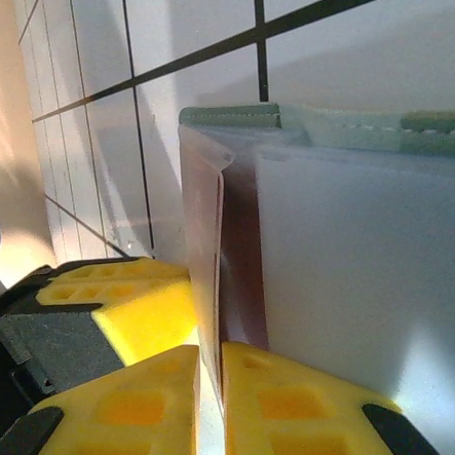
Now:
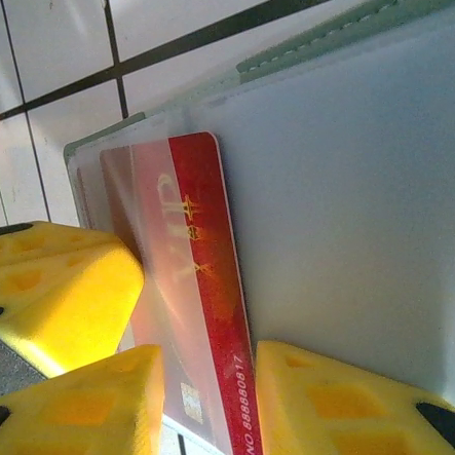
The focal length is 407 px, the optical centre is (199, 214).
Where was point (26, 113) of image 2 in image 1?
[134, 88]
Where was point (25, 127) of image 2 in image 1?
[131, 102]
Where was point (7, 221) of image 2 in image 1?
[100, 200]
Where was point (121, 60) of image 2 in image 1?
[267, 20]
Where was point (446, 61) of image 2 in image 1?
out of view
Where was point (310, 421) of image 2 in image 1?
on the gripper
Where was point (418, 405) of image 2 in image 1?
on the gripper
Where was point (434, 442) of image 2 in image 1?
on the gripper
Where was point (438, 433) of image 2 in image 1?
on the gripper
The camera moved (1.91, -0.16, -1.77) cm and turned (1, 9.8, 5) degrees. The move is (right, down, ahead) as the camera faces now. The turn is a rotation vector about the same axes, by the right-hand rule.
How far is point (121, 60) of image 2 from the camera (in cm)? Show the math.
In image 1: (267, 20)
Lens distortion: small
Without the rotation = (267, 20) rotated by (-1, -9.8, -5) degrees = (180, 28)
Shift in x = 180 - 121 = 59 px
Pixels from centre = 180 - 199 = -19 px
Depth = (focal length * move right - pixels from centre * move ahead) / shift = (407 * 1.91 - (-19) * (-1.77)) / 59 = (777.37 - 33.63) / 59 = 743.74 / 59 = 12.6 cm
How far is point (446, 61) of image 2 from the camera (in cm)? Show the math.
In image 1: out of view, so can't triangulate
Depth by eye ~ 5.7 cm
